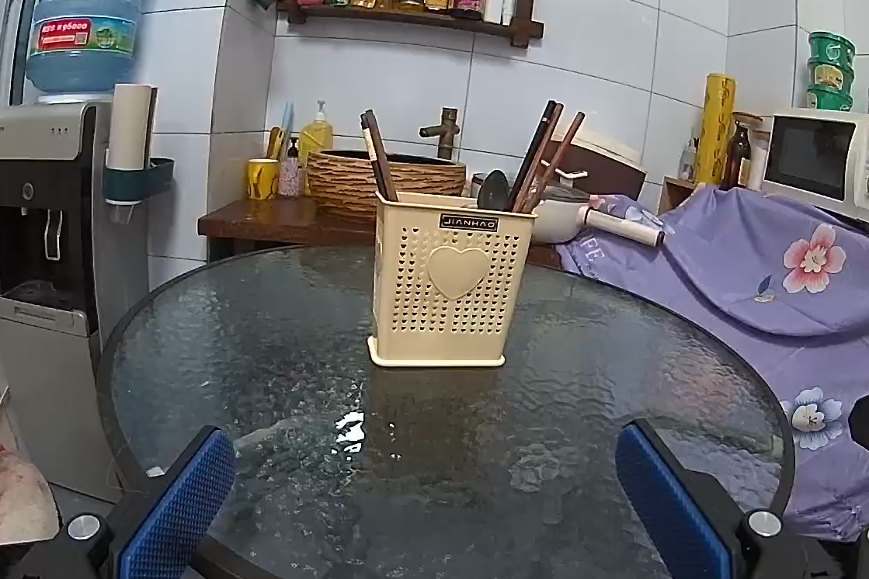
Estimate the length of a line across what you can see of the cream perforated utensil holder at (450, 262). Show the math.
Actual span ≈ 13.6 cm
Edges: (374, 277), (518, 287)
Span in the image = √((518 - 374)² + (287 - 277)²) = 144 px
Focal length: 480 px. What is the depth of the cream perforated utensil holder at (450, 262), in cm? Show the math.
Distance from the camera = focal length · actual span / span in the image = 480 · 13.6 / 144 = 45.3 cm
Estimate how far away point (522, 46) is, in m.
1.257
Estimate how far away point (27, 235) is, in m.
0.735
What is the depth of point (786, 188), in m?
0.948
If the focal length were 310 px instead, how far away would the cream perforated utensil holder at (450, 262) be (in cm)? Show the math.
Distance from the camera = focal length · actual span / span in the image = 310 · 13.6 / 144 = 29.3 cm
